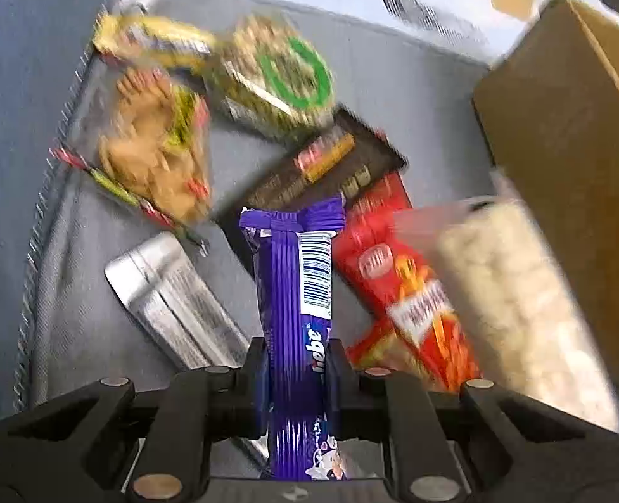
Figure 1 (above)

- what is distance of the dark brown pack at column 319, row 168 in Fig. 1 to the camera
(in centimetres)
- 26.2 centimetres
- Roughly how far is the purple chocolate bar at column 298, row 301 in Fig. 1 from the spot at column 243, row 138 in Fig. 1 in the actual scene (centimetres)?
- 16.6 centimetres
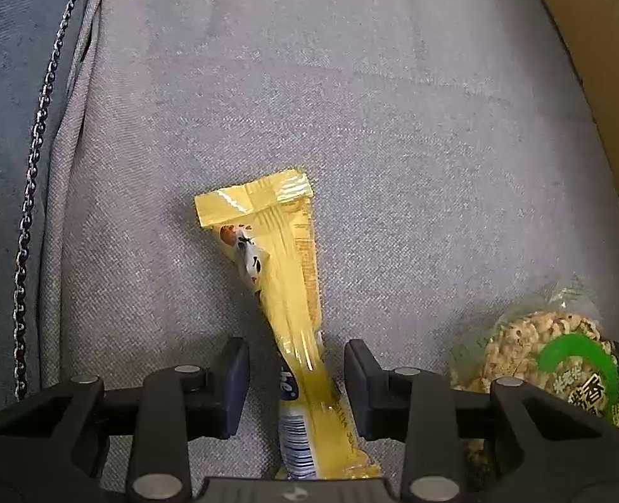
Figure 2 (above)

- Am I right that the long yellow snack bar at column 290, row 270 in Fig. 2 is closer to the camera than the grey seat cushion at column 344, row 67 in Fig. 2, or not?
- yes
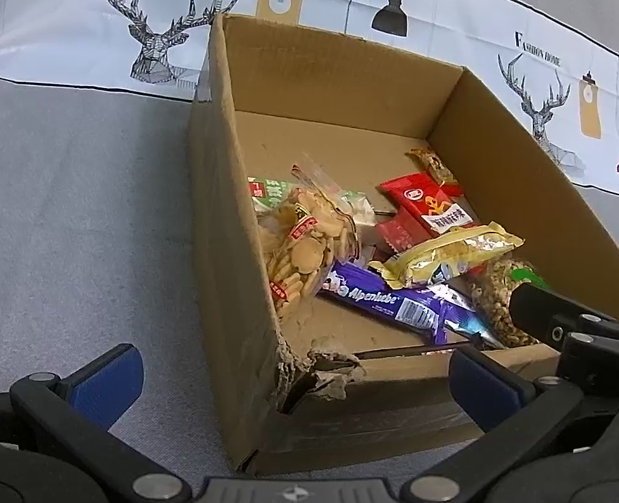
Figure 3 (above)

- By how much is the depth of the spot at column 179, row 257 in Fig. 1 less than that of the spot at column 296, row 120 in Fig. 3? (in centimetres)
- 25.3 centimetres
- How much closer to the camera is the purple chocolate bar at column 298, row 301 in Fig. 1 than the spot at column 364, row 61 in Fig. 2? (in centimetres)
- 8.8 centimetres
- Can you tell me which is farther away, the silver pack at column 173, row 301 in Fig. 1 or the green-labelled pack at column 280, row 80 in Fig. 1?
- the green-labelled pack
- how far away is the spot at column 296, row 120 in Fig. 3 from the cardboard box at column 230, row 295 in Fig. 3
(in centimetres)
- 29.6 centimetres
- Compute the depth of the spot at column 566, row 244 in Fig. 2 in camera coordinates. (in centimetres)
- 22.0 centimetres
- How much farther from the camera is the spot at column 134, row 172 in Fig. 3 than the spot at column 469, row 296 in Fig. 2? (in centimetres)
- 19.5 centimetres
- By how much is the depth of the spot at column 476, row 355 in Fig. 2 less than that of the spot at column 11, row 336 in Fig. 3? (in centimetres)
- 6.9 centimetres
